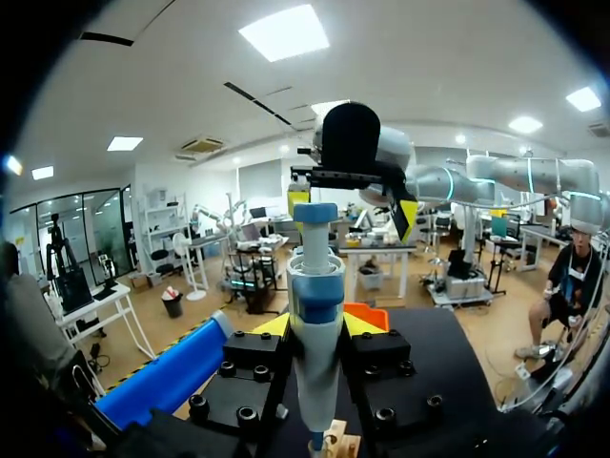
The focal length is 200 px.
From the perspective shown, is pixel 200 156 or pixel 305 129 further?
pixel 200 156

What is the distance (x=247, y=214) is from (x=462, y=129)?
4.423 m

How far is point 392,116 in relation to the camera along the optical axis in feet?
9.510

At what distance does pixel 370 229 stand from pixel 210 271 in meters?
3.168

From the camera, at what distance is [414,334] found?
55.0cm

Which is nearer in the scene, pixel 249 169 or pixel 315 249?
pixel 315 249

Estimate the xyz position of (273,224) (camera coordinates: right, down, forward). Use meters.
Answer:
(-1.174, -0.397, 5.639)

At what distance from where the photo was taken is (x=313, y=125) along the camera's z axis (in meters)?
3.355

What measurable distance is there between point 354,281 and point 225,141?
3.627 meters

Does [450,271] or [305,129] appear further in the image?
[305,129]

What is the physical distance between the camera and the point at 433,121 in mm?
2826

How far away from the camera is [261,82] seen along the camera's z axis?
171.4 cm

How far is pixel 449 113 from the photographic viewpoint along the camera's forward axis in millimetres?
2336

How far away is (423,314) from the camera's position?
645 mm

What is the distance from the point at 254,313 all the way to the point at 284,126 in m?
3.113

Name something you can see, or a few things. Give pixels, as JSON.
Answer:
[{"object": "pipette", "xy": [315, 277]}]

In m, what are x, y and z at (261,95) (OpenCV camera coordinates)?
(-0.672, -1.811, 2.036)

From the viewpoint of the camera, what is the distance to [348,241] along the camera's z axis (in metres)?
1.839
